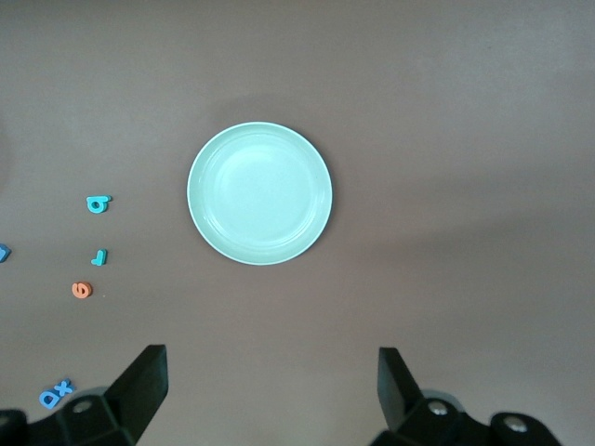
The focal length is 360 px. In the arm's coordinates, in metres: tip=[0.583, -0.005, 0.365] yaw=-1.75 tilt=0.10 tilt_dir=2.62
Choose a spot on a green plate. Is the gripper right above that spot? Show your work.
Green plate: pixel (258, 194)
Spot straight below the gripper: (298, 214)
Offset right in the picture ≈ -0.056 m
Offset up in the picture ≈ 0.028 m
Picture right, in the arm's axes = (cos(yaw), sin(yaw)) = (cos(-1.75), sin(-1.75)) = (-0.178, -0.984)
Picture up, in the arm's axes = (-sin(yaw), cos(yaw)) = (0.984, -0.178)
Move = offset right × picture right + offset up × picture up = -0.056 × (-0.178, -0.984) + 0.028 × (0.984, -0.178) = (0.038, 0.050) m
Goal = tip + move = (0.583, -0.005) + (0.038, 0.050) = (0.621, 0.045) m
Length of the move = √(0.038² + 0.050²) = 0.063 m
Lined up (within 0.02 m)? 0.063 ≥ 0.02, so no
